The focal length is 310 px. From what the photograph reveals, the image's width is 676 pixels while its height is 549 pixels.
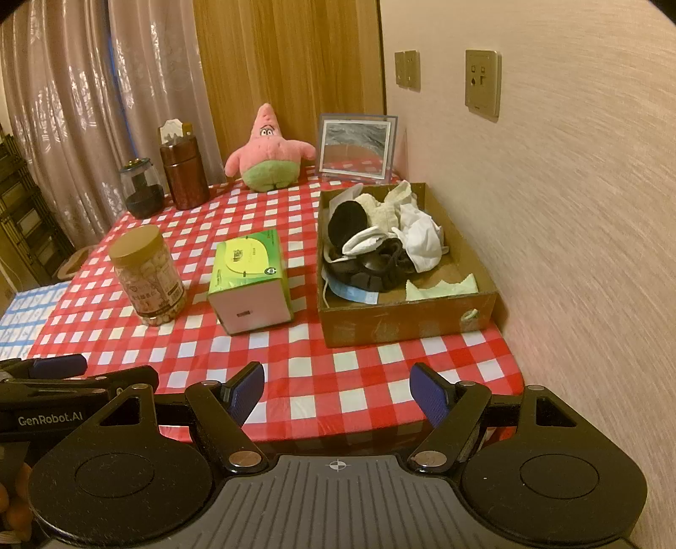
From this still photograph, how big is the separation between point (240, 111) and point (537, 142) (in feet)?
2.64

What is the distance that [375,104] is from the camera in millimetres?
803

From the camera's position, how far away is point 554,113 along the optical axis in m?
0.20

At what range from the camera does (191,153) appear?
72.2cm

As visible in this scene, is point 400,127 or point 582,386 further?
point 400,127

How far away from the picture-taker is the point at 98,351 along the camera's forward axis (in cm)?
41.3

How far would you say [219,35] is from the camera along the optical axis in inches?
24.00

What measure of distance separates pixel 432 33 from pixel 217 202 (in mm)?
665

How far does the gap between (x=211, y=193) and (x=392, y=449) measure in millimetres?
825

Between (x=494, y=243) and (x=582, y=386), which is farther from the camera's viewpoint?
(x=494, y=243)

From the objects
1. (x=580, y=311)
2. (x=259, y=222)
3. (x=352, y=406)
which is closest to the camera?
(x=580, y=311)

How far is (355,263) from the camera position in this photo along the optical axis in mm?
437

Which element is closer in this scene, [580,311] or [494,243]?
[580,311]

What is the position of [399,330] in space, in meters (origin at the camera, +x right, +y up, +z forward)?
(0.075, -0.047, 0.369)

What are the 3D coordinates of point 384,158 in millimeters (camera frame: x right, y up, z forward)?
(115, 315, 702)

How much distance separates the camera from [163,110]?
4.543ft

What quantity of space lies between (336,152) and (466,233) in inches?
17.74

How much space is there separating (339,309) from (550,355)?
0.24 m

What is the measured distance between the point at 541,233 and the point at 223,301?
374mm

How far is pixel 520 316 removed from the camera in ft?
1.08

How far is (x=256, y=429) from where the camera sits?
308 mm

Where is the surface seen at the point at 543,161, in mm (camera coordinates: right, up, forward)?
(200, 124, 238)

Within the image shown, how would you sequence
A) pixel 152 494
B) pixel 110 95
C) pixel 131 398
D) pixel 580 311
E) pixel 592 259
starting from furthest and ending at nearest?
pixel 110 95
pixel 580 311
pixel 592 259
pixel 131 398
pixel 152 494
